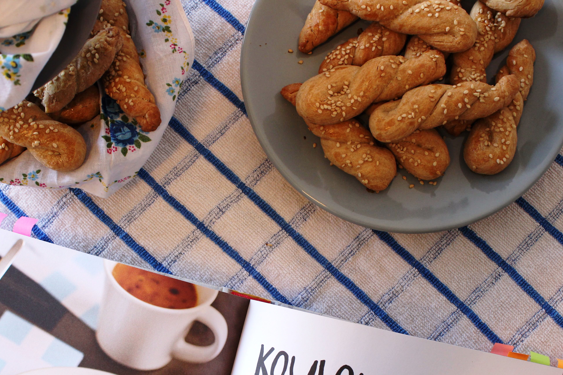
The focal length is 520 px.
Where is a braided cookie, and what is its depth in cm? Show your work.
Position in the image: (439, 106)
Edges: (370, 124), (518, 87)
Size in the image = √((518 - 370)² + (124 - 87)²) = 153 px
Physical size ≈ 9.5 cm
Distance = focal length × physical size / size in the image = 520 × 9.5 / 153 = 32.3 cm
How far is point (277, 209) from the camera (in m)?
0.376
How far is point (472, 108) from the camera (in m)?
0.329
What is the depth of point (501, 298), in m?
0.368
